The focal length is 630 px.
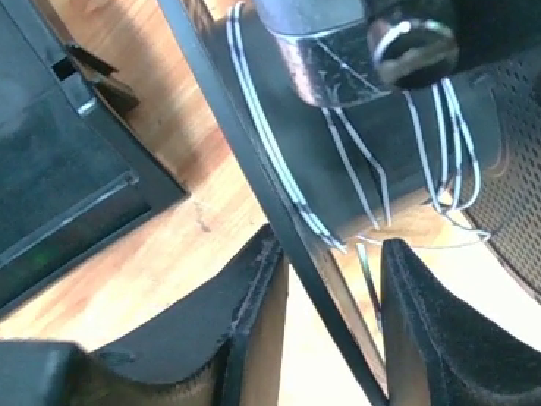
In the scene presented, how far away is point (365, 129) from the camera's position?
0.173 metres

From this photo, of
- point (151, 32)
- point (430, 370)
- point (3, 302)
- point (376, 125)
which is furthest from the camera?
point (151, 32)

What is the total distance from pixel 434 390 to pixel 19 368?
0.046m

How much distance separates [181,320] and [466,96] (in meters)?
0.109

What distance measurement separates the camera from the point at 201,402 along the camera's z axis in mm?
61

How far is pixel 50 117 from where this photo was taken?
312 millimetres

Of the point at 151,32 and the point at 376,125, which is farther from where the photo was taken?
the point at 151,32

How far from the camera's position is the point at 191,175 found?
309 millimetres

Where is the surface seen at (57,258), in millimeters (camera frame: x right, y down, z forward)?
(-88, 23, 279)

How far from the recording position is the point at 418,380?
0.078 m

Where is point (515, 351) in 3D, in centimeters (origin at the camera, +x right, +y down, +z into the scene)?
(3.2, 1.9, 8.0)

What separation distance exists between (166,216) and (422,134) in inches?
6.51

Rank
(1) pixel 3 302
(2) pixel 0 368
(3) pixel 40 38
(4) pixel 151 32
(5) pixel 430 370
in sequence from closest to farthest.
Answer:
(2) pixel 0 368 < (5) pixel 430 370 < (3) pixel 40 38 < (1) pixel 3 302 < (4) pixel 151 32

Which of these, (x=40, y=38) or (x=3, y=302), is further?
(x=3, y=302)

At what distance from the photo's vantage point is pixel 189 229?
1.013 ft

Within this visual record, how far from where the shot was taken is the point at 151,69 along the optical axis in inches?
12.19

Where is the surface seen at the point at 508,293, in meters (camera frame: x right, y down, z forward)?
(0.114, 0.044, 0.296)

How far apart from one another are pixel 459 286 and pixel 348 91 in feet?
0.845

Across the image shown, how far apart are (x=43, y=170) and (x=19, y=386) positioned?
0.962ft

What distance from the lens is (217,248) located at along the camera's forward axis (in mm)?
308

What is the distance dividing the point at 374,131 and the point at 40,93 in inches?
7.80

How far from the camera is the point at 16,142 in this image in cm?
31.3
